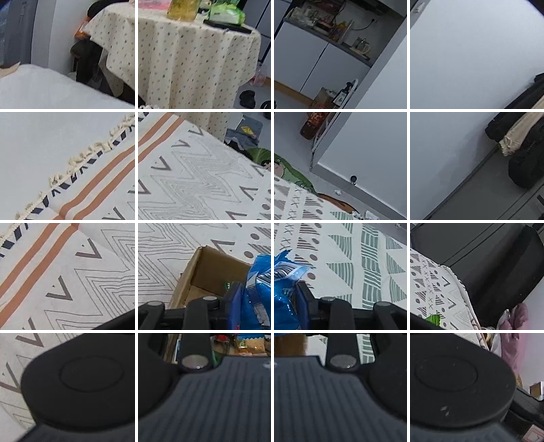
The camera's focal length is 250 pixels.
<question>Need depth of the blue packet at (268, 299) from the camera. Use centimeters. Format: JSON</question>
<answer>{"answer_cm": 13.2}</answer>
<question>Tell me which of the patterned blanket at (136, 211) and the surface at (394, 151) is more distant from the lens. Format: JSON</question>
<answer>{"answer": "surface at (394, 151)"}</answer>
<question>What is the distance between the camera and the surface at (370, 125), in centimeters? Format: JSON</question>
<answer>{"answer_cm": 132.0}</answer>
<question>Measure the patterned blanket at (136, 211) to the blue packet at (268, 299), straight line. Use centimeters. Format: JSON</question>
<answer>{"answer_cm": 36.3}</answer>
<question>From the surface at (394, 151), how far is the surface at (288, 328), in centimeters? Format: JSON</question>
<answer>{"answer_cm": 155.7}</answer>
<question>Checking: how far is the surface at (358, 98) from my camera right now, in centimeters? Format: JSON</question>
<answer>{"answer_cm": 128.5}</answer>
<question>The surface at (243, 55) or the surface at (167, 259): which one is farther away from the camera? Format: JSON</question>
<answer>{"answer": "surface at (243, 55)"}</answer>
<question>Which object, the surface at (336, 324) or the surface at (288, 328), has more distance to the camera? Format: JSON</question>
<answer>{"answer": "surface at (288, 328)"}</answer>
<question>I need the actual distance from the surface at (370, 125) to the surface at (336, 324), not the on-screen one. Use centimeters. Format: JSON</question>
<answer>{"answer_cm": 150.3}</answer>
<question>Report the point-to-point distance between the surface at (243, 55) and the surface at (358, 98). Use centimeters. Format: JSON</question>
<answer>{"answer_cm": 90.2}</answer>
